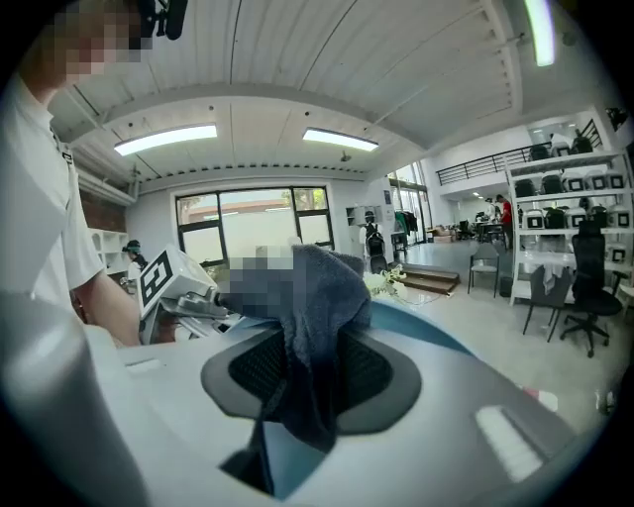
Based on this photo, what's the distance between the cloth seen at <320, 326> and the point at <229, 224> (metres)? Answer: 3.468 metres
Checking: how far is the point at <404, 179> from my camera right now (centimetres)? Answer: 453.0 centimetres
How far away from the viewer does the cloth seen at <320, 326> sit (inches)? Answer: 3.5 inches
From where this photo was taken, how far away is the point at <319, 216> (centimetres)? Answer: 382.4 centimetres
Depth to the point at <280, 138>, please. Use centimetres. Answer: 211.2 centimetres
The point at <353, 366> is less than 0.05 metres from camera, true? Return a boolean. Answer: False
